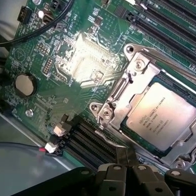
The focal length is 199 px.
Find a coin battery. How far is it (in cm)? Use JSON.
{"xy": [25, 85], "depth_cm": 18.2}
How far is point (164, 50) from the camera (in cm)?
14.0
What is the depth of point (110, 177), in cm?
10.3
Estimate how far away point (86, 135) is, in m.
0.177
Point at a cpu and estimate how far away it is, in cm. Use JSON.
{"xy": [163, 114], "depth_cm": 14.5}
